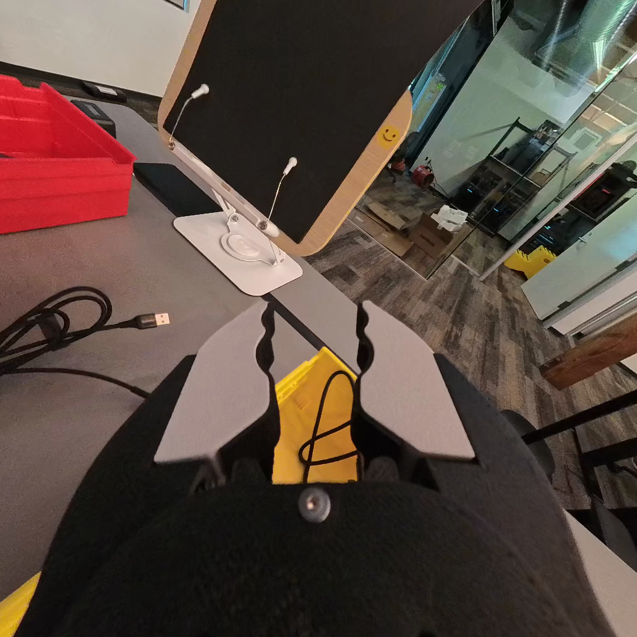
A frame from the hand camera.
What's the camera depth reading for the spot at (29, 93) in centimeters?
Approx. 40.7 centimeters

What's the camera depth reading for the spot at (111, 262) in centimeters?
Approx. 38.4 centimeters

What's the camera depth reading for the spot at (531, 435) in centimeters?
Approx. 153.3 centimeters

